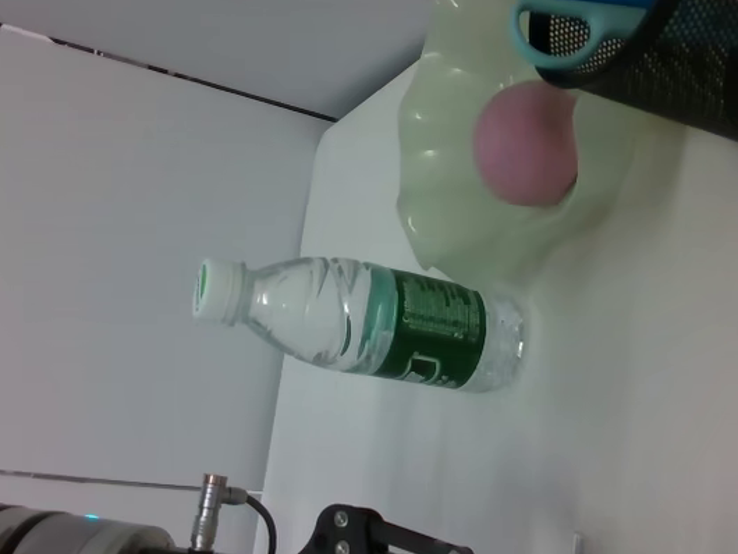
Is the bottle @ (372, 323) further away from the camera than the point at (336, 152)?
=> No
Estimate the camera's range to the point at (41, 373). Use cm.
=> Its depth is about 79.1cm.
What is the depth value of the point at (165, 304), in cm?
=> 83.8cm from the camera.
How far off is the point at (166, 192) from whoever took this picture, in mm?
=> It's about 843mm away.
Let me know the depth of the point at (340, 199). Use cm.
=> It's roughly 80.1cm from the lens.
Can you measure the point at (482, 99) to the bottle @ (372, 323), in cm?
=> I'd say 17.6cm.
